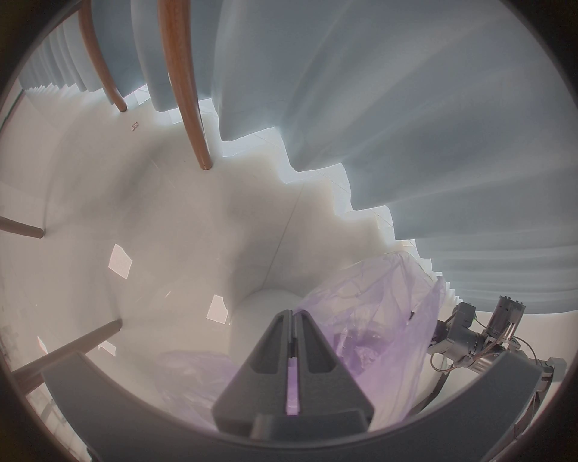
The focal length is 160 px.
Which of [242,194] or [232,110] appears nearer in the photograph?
[232,110]

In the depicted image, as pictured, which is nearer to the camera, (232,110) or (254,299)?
(232,110)

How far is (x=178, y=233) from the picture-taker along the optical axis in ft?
0.925

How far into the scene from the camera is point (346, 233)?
0.426 meters

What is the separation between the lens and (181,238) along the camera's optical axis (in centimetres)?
28.3

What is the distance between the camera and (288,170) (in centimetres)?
38.1

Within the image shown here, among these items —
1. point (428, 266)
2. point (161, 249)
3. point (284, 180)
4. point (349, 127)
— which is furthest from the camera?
point (428, 266)

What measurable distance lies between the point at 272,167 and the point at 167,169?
24.8 cm

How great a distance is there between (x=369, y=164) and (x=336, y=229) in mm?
188

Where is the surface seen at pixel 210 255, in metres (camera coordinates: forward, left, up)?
(0.302, 0.161, -0.050)

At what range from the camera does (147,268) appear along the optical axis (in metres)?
0.250

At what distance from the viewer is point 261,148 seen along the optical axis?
1.185 feet

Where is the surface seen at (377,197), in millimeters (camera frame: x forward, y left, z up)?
(326, -204, 79)

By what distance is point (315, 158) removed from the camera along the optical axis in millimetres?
288

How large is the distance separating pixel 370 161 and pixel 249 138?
30.0 cm

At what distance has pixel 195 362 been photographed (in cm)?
25.6

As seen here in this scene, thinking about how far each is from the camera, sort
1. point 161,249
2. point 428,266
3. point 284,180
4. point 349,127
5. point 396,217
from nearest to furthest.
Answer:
point 349,127, point 161,249, point 284,180, point 396,217, point 428,266

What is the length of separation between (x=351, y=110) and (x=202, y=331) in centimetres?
47.5

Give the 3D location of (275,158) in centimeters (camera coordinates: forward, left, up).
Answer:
(37.2, 3.4, 18.5)

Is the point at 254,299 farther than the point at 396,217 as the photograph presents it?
No

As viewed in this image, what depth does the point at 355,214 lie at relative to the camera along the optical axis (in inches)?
17.62

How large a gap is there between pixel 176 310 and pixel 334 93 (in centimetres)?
48.0

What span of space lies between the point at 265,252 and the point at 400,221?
0.426m
